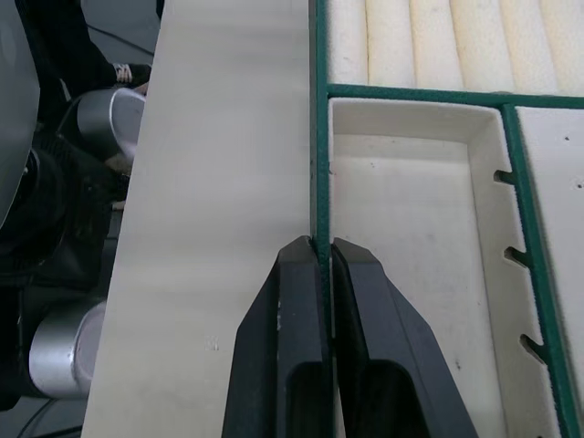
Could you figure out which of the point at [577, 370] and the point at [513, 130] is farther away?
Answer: point at [513, 130]
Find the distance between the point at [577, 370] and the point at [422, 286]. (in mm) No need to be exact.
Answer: 41
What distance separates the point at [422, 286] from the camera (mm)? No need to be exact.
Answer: 112
